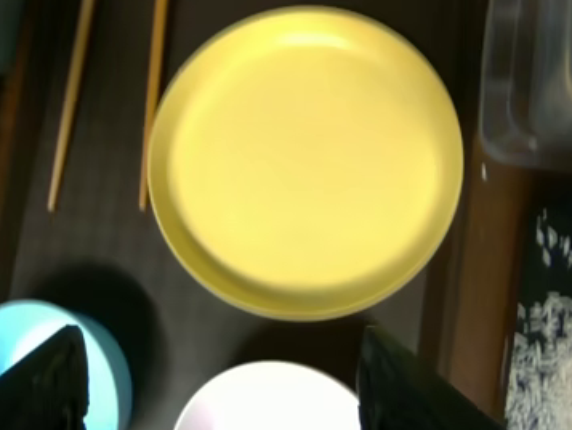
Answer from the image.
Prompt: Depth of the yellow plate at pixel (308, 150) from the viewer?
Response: 0.323m

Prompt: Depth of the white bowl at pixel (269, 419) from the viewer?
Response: 0.304m

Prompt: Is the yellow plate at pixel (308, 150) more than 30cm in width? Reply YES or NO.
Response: NO

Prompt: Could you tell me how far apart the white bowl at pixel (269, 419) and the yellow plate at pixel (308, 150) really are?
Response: 0.162m

